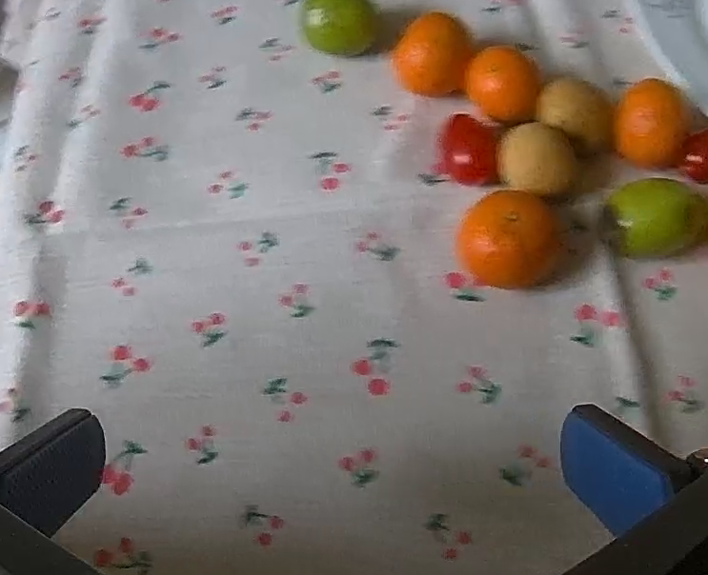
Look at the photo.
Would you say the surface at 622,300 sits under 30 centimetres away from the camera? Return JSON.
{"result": true}
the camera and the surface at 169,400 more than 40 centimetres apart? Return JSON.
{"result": false}
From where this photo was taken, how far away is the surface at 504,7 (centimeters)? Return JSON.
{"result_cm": 28.5}
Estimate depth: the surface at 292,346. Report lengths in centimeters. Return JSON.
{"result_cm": 22.4}
